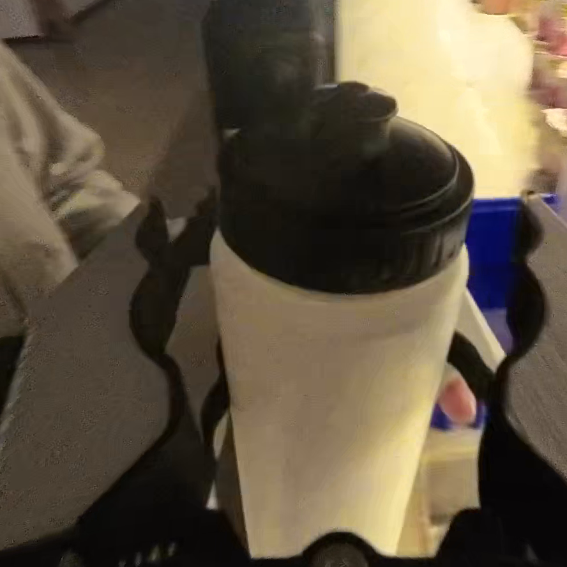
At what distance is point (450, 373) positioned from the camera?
0.647 ft

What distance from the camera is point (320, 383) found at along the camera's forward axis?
134mm

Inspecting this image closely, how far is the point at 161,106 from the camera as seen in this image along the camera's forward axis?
3402 mm

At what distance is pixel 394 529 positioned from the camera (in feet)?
0.625

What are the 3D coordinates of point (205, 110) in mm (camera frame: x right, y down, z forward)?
(-458, -1115, 3260)

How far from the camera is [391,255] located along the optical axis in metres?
0.112

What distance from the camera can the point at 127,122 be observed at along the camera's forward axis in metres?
3.253

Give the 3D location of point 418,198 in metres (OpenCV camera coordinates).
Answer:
(0.031, -0.020, 0.111)

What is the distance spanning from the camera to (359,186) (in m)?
0.112

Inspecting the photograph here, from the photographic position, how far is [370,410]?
0.139 meters

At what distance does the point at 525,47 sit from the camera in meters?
1.252
